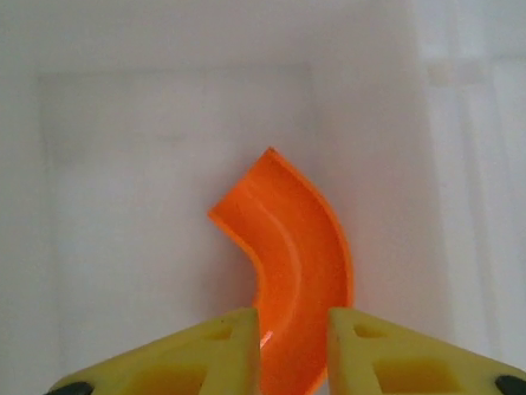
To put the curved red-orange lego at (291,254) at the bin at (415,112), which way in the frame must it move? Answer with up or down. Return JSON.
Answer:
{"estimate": "up"}
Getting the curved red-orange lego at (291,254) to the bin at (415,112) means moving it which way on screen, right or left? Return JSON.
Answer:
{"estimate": "right"}
